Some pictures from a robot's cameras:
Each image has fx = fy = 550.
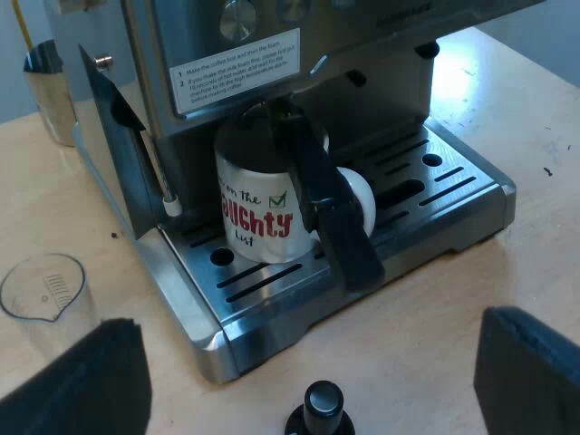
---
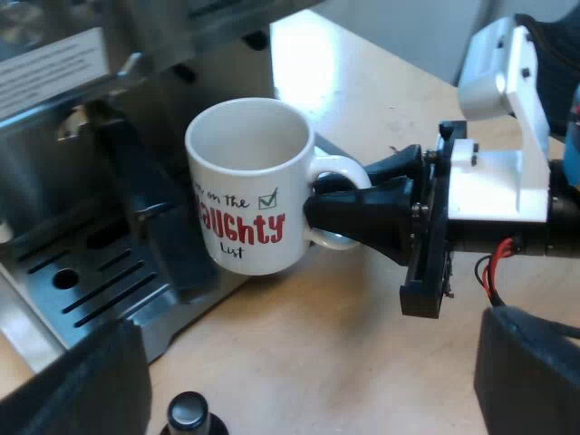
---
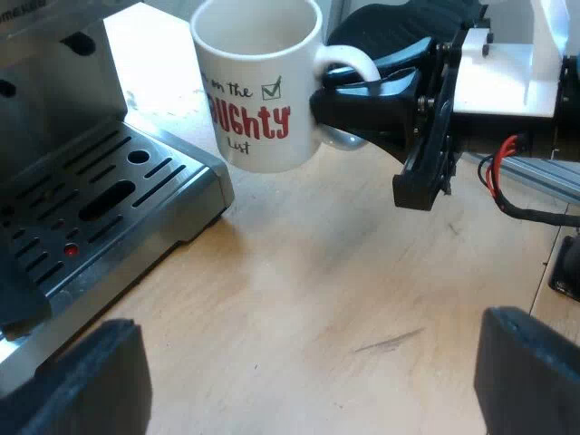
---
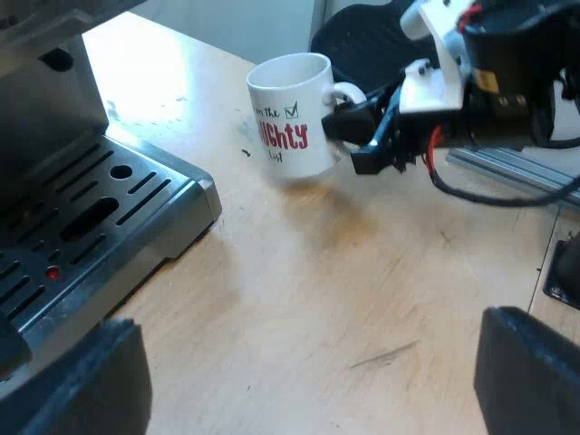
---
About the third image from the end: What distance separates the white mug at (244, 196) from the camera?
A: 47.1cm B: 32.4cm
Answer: B
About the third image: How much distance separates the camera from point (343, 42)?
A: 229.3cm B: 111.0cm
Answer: B
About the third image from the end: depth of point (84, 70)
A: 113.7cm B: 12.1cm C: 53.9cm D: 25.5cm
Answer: D
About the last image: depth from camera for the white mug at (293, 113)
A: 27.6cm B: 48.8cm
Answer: B
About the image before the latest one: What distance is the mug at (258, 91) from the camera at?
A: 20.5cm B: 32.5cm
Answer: B
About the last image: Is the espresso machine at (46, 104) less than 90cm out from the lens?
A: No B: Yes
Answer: B
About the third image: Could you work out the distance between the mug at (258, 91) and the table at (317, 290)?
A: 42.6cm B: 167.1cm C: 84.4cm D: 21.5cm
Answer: D
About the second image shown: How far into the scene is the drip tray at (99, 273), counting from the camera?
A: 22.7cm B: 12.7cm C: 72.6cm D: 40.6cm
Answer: D
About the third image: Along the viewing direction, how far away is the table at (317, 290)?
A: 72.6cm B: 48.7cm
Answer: B
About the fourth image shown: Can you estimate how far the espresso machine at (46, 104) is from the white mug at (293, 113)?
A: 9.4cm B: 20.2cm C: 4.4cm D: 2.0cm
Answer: B
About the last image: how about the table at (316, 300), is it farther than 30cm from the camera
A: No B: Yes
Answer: B
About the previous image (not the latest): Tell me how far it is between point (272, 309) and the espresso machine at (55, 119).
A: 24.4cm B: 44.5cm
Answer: A
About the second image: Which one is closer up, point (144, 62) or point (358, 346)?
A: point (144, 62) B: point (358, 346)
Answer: A
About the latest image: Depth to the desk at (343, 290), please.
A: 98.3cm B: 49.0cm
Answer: B
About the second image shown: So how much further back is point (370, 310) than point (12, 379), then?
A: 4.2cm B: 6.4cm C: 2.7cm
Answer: B
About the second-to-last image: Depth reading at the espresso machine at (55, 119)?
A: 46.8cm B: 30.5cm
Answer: A
